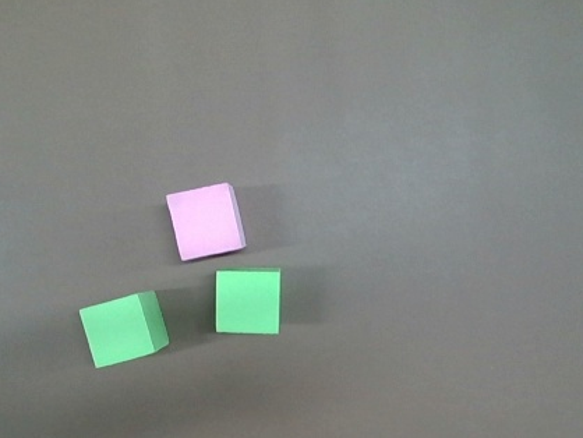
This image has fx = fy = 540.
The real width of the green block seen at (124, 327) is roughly 7.5 cm.
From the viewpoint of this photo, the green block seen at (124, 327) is 51.3 cm away.
